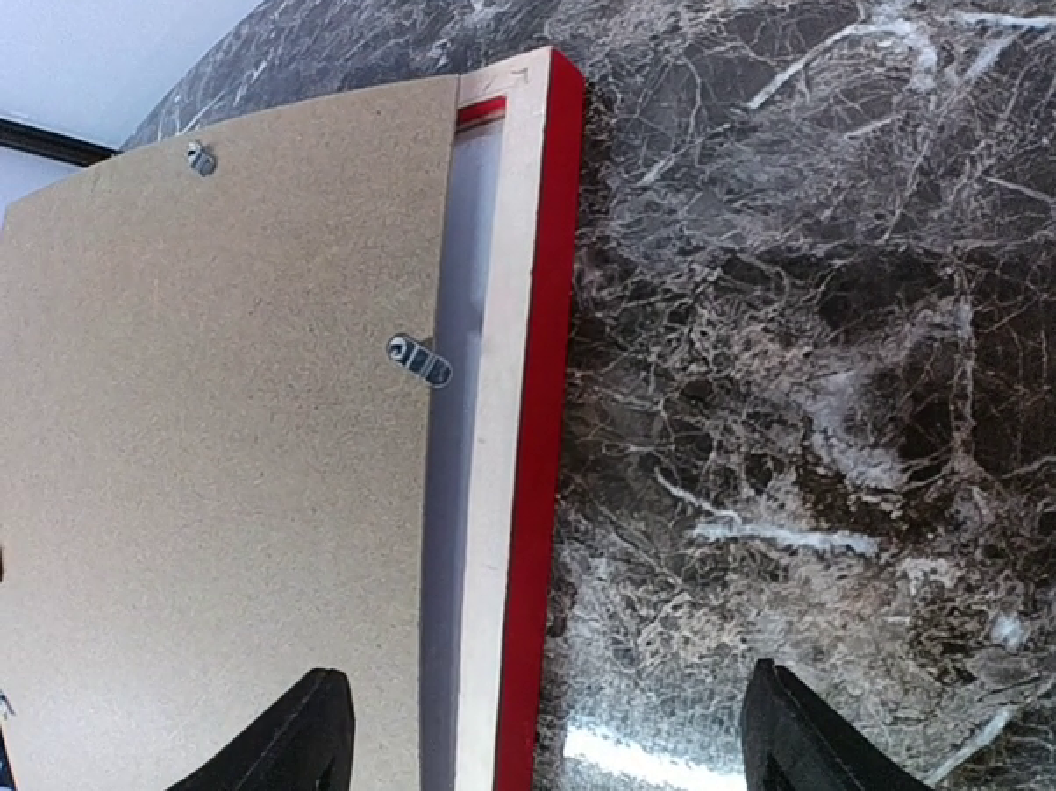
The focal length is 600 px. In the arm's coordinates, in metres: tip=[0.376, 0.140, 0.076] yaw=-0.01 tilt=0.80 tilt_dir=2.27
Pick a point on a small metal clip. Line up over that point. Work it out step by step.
Small metal clip: pixel (407, 353)
Spot straight below the gripper: (688, 624)
Offset right in the image ≈ -0.060 m
Offset up in the image ≈ 0.072 m
Image right, in the arm's axes = (cos(yaw), sin(yaw)) = (cos(-0.01), sin(-0.01)) = (1.000, -0.010)
Image up, in the arm's axes = (-sin(yaw), cos(yaw)) = (0.010, 1.000)
Move = offset right × image right + offset up × image up = -0.060 × (1.000, -0.010) + 0.072 × (0.010, 1.000) = (-0.059, 0.073) m
Goal = tip + move = (0.376, 0.140) + (-0.059, 0.073) = (0.317, 0.213) m
Length of the move = √((-0.059)² + 0.073²) = 0.094 m
Lined up before moving (within 0.02 m)? 0.094 ≥ 0.02, so no
